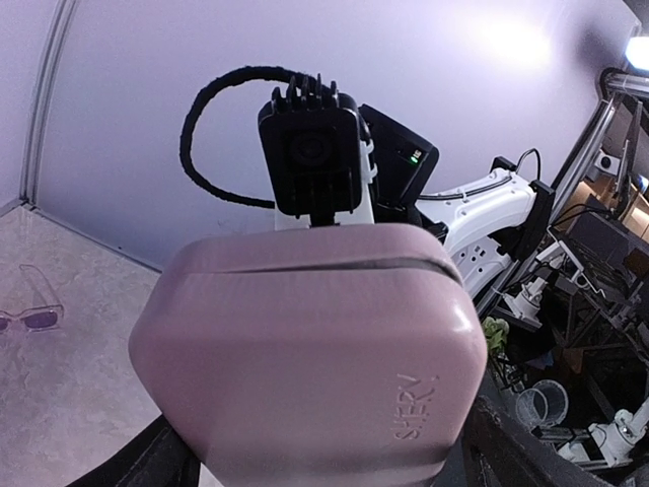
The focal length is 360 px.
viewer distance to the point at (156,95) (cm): 54.5
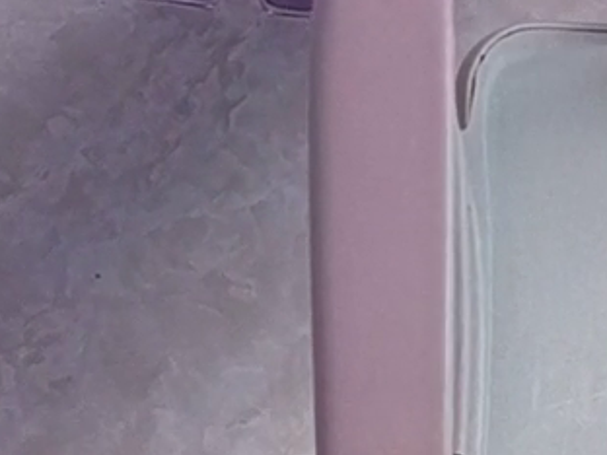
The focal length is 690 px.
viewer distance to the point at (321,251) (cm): 6.7
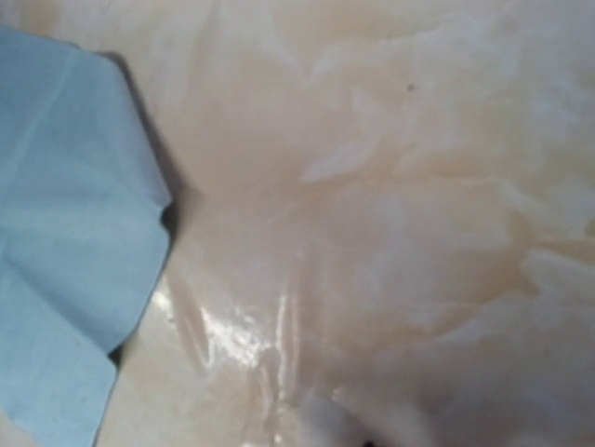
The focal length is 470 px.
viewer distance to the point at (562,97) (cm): 9.8
